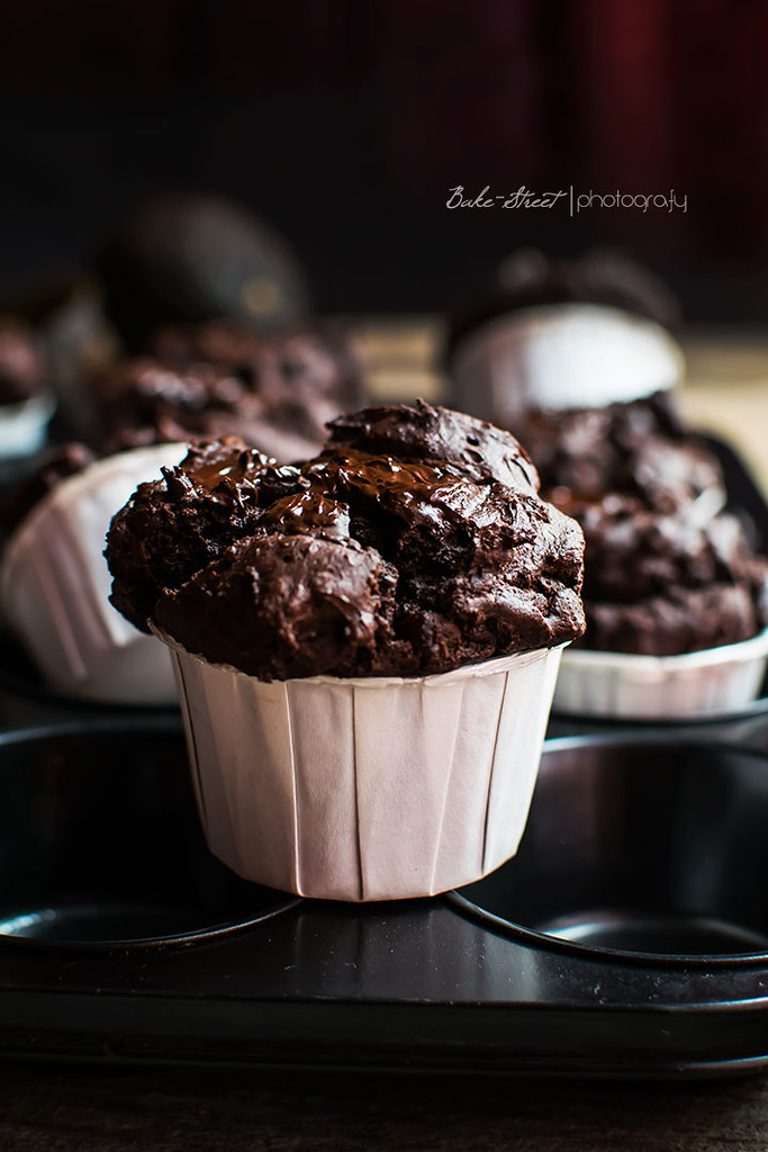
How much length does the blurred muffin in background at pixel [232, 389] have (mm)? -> Maybe 79 millimeters.
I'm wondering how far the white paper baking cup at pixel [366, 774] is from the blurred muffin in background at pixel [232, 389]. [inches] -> It's about 9.4 inches.
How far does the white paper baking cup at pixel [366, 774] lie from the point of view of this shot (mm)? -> Close to 318 millimeters.
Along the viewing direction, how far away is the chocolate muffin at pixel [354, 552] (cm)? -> Depth: 30.4 centimeters.
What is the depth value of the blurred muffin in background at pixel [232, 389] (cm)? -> Roughly 53.7 centimeters.
